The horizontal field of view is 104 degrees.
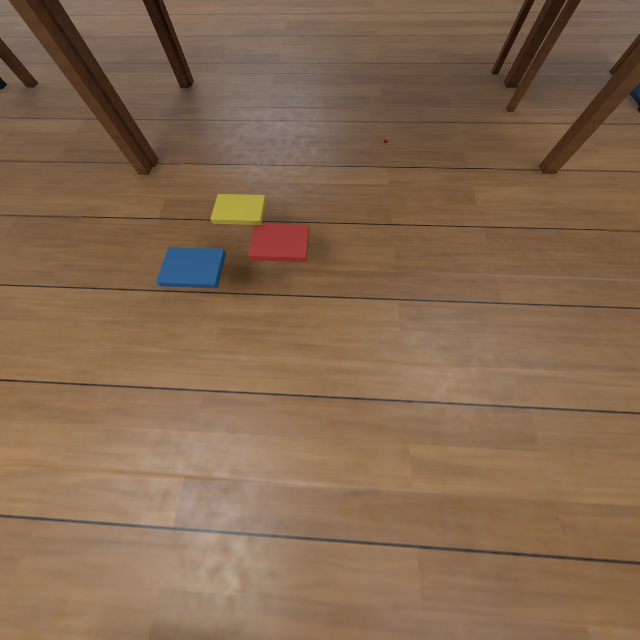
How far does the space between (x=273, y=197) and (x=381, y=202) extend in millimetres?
571

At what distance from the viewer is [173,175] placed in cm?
140.4

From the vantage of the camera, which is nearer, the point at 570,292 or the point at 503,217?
the point at 570,292

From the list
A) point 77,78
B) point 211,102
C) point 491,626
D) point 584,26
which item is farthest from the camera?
point 584,26

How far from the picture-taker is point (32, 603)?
0.72 m

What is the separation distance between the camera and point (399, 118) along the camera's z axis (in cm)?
156.7

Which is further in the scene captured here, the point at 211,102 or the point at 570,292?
the point at 211,102

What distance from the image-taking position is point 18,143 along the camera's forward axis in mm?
1545

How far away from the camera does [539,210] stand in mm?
1250

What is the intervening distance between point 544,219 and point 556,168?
1.161 ft

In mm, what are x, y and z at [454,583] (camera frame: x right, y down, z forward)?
(388, 760, 714)

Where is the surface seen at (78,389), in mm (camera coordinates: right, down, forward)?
(-926, 267, 950)

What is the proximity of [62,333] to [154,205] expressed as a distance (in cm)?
74.8

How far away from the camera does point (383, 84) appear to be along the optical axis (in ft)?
5.64

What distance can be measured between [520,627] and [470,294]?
1036 millimetres

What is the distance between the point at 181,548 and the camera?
0.76 m

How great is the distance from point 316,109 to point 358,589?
2342mm

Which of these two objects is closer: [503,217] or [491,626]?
[491,626]

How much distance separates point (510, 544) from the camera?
0.75 metres

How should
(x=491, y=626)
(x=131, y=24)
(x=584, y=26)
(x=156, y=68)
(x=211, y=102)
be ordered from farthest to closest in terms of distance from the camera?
(x=131, y=24), (x=584, y=26), (x=156, y=68), (x=211, y=102), (x=491, y=626)

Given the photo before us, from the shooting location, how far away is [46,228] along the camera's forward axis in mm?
1269

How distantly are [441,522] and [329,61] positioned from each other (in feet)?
9.19

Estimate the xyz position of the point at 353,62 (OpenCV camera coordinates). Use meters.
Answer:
(0.249, -1.914, 1.840)
